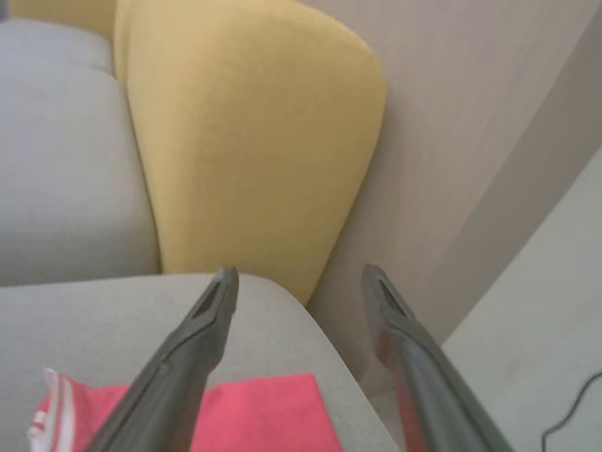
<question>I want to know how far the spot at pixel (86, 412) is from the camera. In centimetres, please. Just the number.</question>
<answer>18.6</answer>
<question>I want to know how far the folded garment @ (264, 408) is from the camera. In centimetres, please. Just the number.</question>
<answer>22.3</answer>
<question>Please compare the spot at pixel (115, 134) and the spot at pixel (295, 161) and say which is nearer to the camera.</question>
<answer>spot at pixel (295, 161)</answer>
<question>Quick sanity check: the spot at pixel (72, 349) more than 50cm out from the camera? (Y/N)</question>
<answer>N</answer>
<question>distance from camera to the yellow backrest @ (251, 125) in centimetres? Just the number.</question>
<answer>40.1</answer>
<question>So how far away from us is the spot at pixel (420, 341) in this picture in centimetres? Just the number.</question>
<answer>7.3</answer>
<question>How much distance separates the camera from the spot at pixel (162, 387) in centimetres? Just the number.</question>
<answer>6.2</answer>
